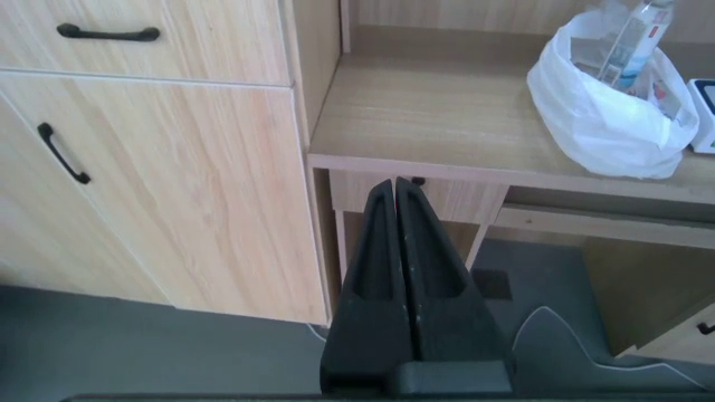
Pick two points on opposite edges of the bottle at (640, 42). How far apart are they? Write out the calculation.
True size ~ 5.4 cm
Edge pixels: (621, 31), (654, 50)
Size in pixels = sqrt((654 - 621)**2 + (50 - 31)**2) = 38 px
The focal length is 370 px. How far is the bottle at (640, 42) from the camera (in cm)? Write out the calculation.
Distance = focal length * true size / size in pixels = 370 * 5.4 / 38 = 52.6 cm
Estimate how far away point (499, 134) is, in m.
0.549
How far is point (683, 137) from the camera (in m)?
0.461
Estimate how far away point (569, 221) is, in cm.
57.6
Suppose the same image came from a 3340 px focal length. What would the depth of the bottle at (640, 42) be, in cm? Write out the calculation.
Distance = focal length * true size / size in pixels = 3340 * 5.4 / 38 = 474.6 cm
